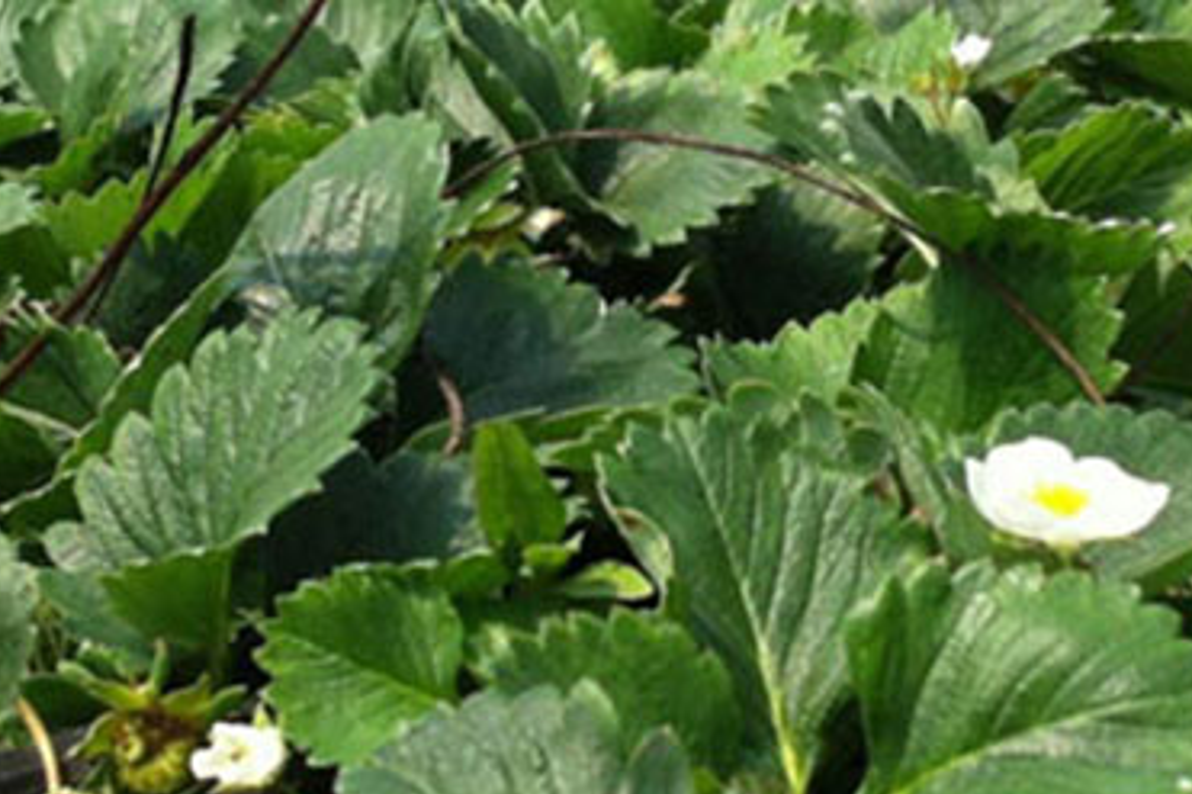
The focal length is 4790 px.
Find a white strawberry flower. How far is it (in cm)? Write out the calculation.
Pixel: (1061, 493)
Edge pixels: (968, 480), (1167, 506)
Apparent size = sqrt((1167 - 968)^2 + (506 - 480)^2) = 201 px
Actual size ≈ 2.7 cm
Depth = focal length * actual size / apparent size = 4790 * 2.7 / 201 = 64.3 cm
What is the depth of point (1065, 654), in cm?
62.3
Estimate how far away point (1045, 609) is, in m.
0.627
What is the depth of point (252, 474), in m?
0.708
